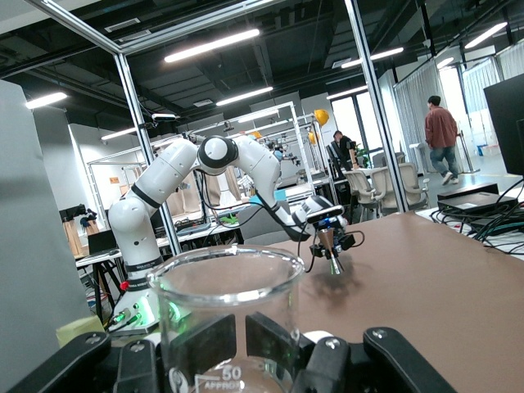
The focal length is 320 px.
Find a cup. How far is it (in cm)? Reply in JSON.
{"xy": [228, 298], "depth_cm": 9.0}
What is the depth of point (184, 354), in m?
0.092
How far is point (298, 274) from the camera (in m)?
0.104
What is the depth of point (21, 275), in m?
1.409
